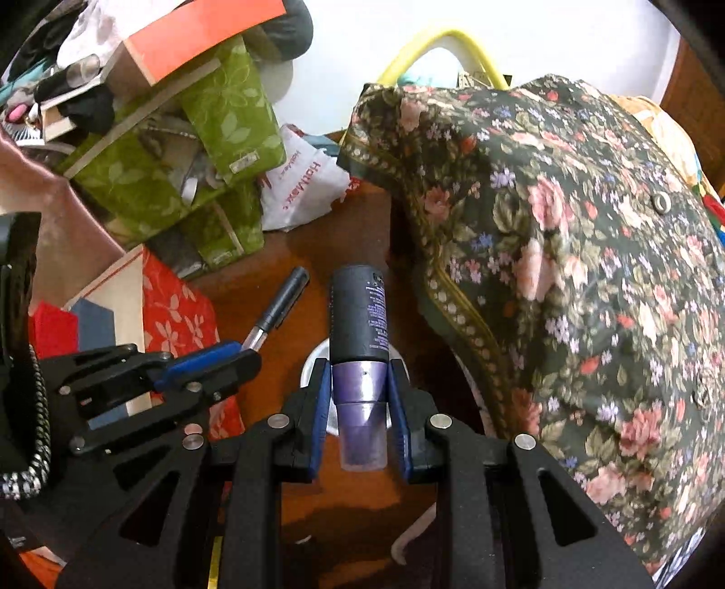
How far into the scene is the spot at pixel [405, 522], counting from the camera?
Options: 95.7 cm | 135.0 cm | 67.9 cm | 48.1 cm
48.1 cm
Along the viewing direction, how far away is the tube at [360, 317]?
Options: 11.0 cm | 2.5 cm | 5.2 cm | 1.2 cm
11.0 cm
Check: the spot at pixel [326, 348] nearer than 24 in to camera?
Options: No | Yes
Yes
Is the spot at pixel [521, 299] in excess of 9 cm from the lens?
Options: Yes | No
Yes
